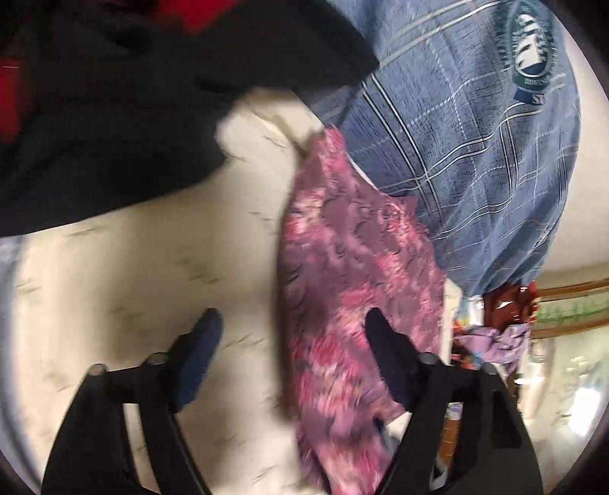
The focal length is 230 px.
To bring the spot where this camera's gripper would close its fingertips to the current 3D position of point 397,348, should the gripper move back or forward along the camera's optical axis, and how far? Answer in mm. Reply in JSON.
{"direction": "back", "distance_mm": 50}

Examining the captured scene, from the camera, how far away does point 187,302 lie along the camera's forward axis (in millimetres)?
112

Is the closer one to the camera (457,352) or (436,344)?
(436,344)

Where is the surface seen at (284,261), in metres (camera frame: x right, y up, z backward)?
(-0.006, -0.007, -0.150)

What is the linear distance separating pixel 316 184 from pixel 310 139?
55 mm

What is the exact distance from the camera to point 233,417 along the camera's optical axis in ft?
0.361

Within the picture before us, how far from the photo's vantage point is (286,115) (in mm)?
176

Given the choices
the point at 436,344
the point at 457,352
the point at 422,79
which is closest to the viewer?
the point at 422,79

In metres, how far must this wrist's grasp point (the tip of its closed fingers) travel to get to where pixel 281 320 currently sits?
0.022

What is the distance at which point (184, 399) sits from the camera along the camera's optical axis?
2.46 inches

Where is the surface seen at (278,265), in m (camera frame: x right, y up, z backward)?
(-0.011, -0.011, -0.156)

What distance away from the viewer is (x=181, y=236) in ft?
0.382

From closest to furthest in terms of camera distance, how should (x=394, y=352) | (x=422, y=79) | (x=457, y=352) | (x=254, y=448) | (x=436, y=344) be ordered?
(x=394, y=352) → (x=254, y=448) → (x=422, y=79) → (x=436, y=344) → (x=457, y=352)

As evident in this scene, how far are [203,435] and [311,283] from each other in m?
0.123

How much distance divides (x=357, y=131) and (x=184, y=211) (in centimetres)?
17.8

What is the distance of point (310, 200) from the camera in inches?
6.63

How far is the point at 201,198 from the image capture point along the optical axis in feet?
0.418

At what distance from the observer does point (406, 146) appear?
0.212 metres

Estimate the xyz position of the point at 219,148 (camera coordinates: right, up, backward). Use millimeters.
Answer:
(-48, 65, -135)

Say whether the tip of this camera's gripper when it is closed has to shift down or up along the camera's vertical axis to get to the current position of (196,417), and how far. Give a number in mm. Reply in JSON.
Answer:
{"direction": "down", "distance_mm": 59}

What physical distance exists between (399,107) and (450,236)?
24.9 centimetres

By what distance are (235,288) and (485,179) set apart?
327 millimetres

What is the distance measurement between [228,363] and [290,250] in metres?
0.079

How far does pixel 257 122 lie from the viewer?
16.6 centimetres

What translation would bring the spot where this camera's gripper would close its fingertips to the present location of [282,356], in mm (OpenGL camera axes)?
(-8, -35, -12)

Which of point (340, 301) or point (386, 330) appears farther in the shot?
point (340, 301)
